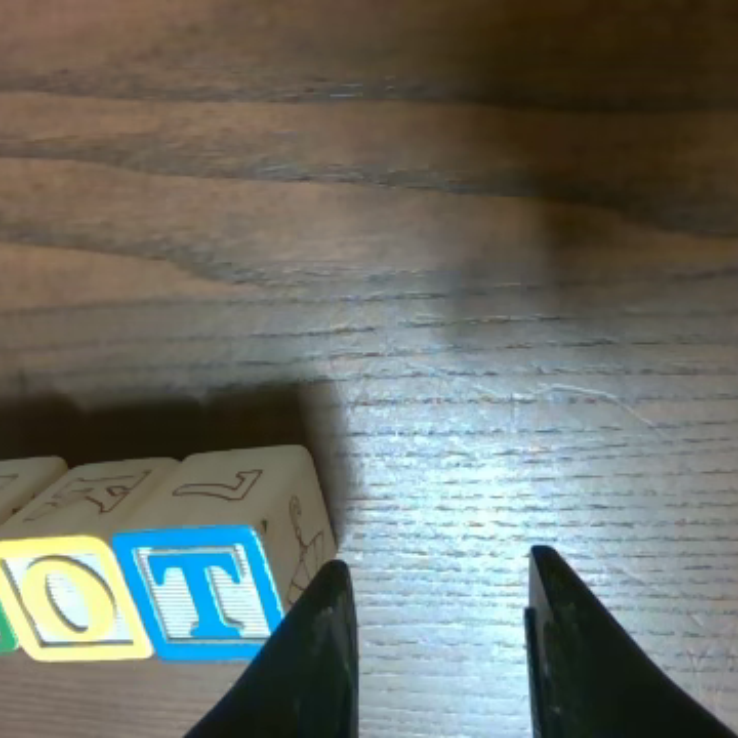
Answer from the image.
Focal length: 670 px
Seen from the wrist camera, the cube at pixel x=48, y=560 is offset from the fingertips by 7.1 centimetres to the left.
The along-axis distance from the fingertips to the cube at pixel x=48, y=560 works out to 2.7 centimetres.
